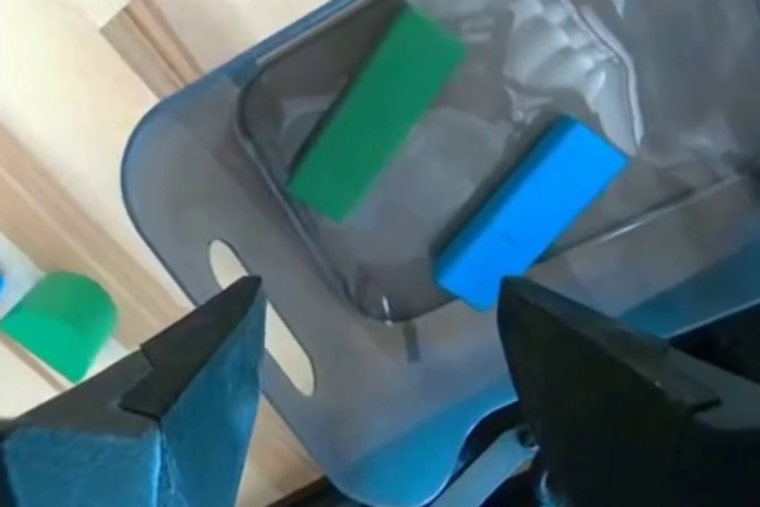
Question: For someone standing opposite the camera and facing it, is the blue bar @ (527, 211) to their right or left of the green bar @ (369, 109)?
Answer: left

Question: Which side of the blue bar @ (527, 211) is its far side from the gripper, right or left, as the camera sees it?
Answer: right

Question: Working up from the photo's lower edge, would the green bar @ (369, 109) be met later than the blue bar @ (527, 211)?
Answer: yes

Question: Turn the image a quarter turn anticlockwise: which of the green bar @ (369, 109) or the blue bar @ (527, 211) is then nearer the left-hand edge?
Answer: the green bar

